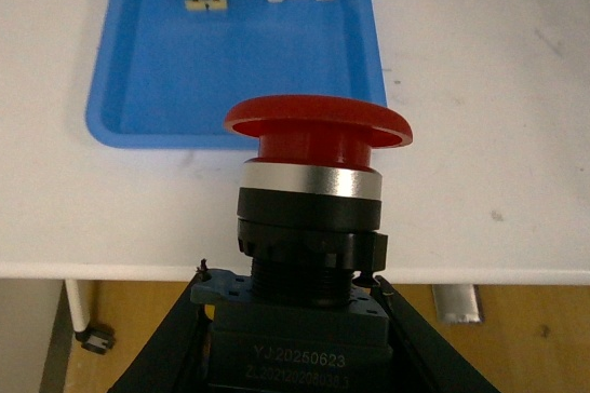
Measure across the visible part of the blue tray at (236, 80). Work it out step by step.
True span ≈ 25.9 cm
Edges: (102, 33), (375, 33)
Span in the image = 375 - 102 = 273 px
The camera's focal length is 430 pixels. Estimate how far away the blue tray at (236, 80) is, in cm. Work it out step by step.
Distance = focal length × true span / span in the image = 430 × 25.9 / 273 = 40.8 cm
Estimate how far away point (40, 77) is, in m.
0.43
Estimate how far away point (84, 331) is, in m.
1.06
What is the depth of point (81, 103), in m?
0.41
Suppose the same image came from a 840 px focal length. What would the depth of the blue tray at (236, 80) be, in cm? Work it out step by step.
Distance = focal length × true span / span in the image = 840 × 25.9 / 273 = 79.7 cm
